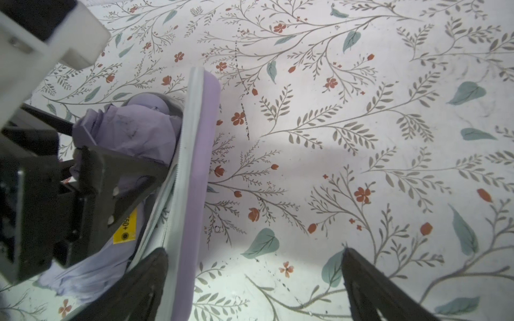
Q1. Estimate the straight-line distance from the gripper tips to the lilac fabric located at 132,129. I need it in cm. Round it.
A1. 15

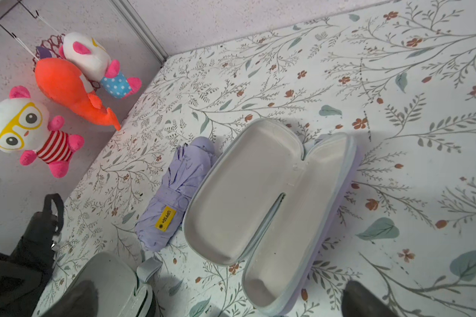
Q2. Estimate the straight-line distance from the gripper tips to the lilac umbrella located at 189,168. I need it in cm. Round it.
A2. 28

